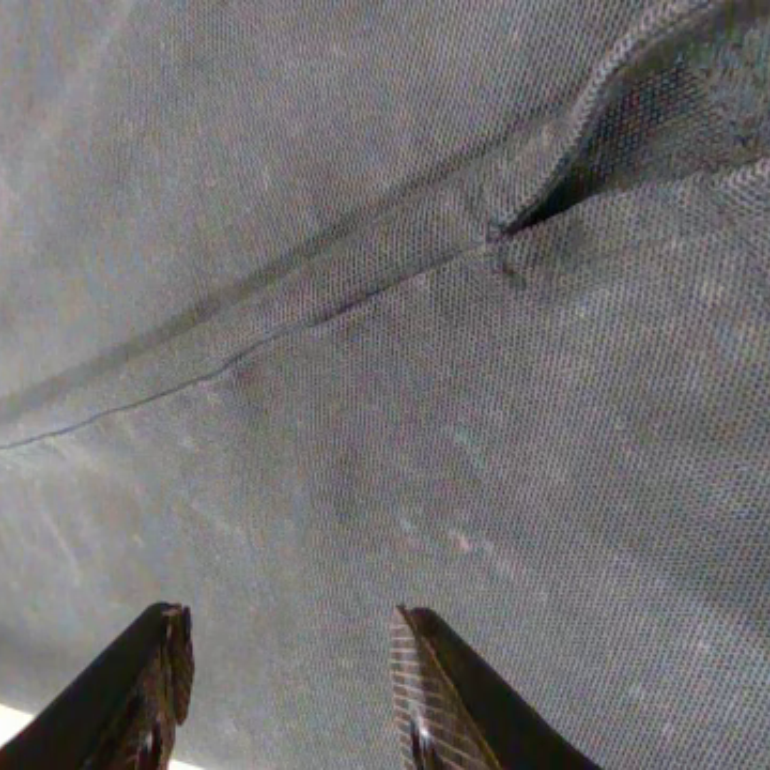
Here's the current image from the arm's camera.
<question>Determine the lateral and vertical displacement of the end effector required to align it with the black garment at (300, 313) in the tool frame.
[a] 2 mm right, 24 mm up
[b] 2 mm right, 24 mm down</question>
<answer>a</answer>
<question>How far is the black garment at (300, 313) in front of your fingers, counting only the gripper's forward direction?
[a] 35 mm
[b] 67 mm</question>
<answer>b</answer>
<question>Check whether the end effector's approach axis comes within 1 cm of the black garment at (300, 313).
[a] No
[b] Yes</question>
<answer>a</answer>
